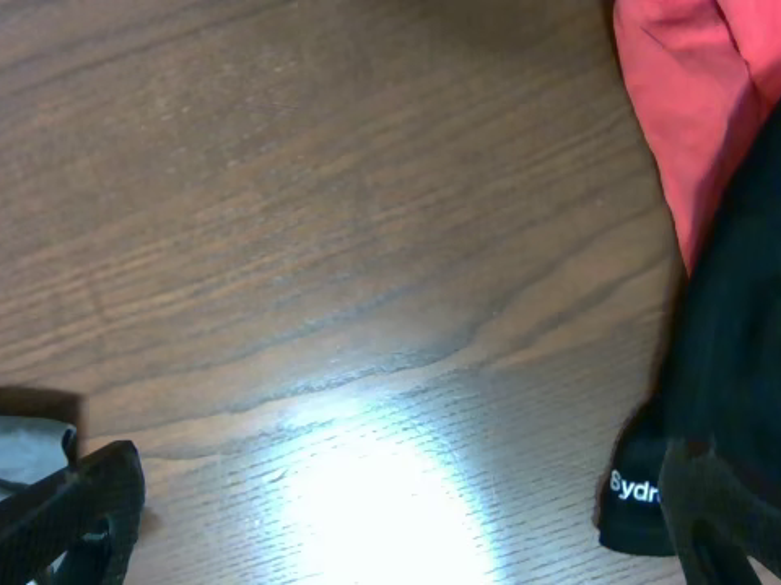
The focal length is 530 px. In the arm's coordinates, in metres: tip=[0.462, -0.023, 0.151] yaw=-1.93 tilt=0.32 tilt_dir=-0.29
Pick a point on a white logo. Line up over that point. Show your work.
White logo: at (641, 489)
Going straight down, the gripper lands at: (407, 328)
Offset right in the picture ≈ 0.112 m
Offset up in the picture ≈ -0.076 m
Picture right, in the arm's axes = (cos(yaw), sin(yaw)) = (cos(-1.93), sin(-1.93)) = (-0.352, -0.936)
Picture up, in the arm's axes = (-sin(yaw), cos(yaw)) = (0.936, -0.352)
Move = offset right × picture right + offset up × picture up = 0.112 × (-0.352, -0.936) + (-0.076) × (0.936, -0.352) = (-0.111, -0.078) m
Goal = tip + move = (0.462, -0.023) + (-0.111, -0.078) = (0.351, -0.101) m
Distance to move = √((-0.111)² + (-0.078)²) = 0.136 m
Lined up before the move (within 0.02 m)? 0.136 ≥ 0.02, so no
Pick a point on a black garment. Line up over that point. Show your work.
Black garment: at (780, 390)
Going straight down, the gripper lands at: (407, 328)
Offset right in the picture ≈ 0.166 m
Offset up in the picture ≈ -0.024 m
Picture right, in the arm's axes = (cos(yaw), sin(yaw)) = (cos(-1.93), sin(-1.93)) = (-0.352, -0.936)
Picture up, in the arm's axes = (-sin(yaw), cos(yaw)) = (0.936, -0.352)
Move = offset right × picture right + offset up × picture up = 0.166 × (-0.352, -0.936) + (-0.024) × (0.936, -0.352) = (-0.081, -0.147) m
Goal = tip + move = (0.462, -0.023) + (-0.081, -0.147) = (0.381, -0.170) m
Distance to move = √((-0.081)² + (-0.147)²) = 0.168 m
Lined up before the move (within 0.02 m)? 0.168 ≥ 0.02, so no
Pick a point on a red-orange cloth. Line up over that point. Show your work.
Red-orange cloth: at (715, 54)
Going straight down, the gripper lands at: (407, 328)
Offset right in the picture ≈ 0.130 m
Offset up in the picture ≈ 0.121 m
Picture right, in the arm's axes = (cos(yaw), sin(yaw)) = (cos(-1.93), sin(-1.93)) = (-0.352, -0.936)
Picture up, in the arm's axes = (-sin(yaw), cos(yaw)) = (0.936, -0.352)
Move = offset right × picture right + offset up × picture up = 0.130 × (-0.352, -0.936) + 0.121 × (0.936, -0.352) = (0.067, -0.164) m
Goal = tip + move = (0.462, -0.023) + (0.067, -0.164) = (0.529, -0.187) m
Distance to move = √(0.067² + (-0.164)²) = 0.177 m
Lined up before the move (within 0.02 m)? 0.177 ≥ 0.02, so no
